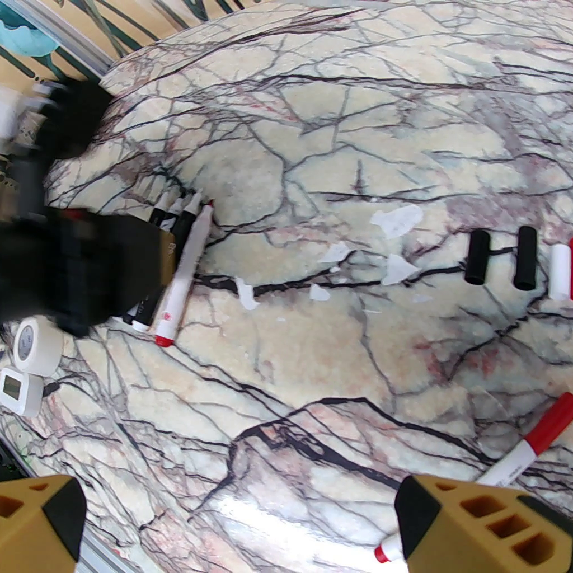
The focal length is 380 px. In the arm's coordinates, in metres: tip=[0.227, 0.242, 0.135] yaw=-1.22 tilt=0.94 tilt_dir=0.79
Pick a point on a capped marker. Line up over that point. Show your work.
Capped marker: at (514, 461)
Where the gripper would land: (366, 439)
Gap right in the image ≈ 0.090 m
Gap up in the image ≈ -0.024 m
Image right, in the arm's axes = (cos(yaw), sin(yaw)) = (cos(-1.22), sin(-1.22)) = (0.344, -0.939)
Image up, in the arm's axes = (-sin(yaw), cos(yaw)) = (0.939, 0.344)
Move = gap right × image right + gap up × image up = 0.090 × (0.344, -0.939) + (-0.024) × (0.939, 0.344) = (0.008, -0.093) m
New position = tip + move = (0.227, 0.242) + (0.008, -0.093) = (0.235, 0.149) m
Length of the move = √(0.008² + (-0.093)²) = 0.093 m
Lined up before moving (within 0.02 m)? 0.093 ≥ 0.02, so no
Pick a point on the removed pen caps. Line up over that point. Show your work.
Removed pen caps: at (525, 258)
Where the gripper would land: (366, 439)
Gap right in the image ≈ 0.114 m
Gap up in the image ≈ 0.090 m
Image right, in the arm's axes = (cos(yaw), sin(yaw)) = (cos(-1.22), sin(-1.22)) = (0.344, -0.939)
Image up, in the arm's axes = (-sin(yaw), cos(yaw)) = (0.939, 0.344)
Move = gap right × image right + gap up × image up = 0.114 × (0.344, -0.939) + 0.090 × (0.939, 0.344) = (0.124, -0.076) m
New position = tip + move = (0.227, 0.242) + (0.124, -0.076) = (0.351, 0.166) m
Length of the move = √(0.124² + (-0.076)²) = 0.145 m
Lined up before moving (within 0.02 m)? 0.145 ≥ 0.02, so no
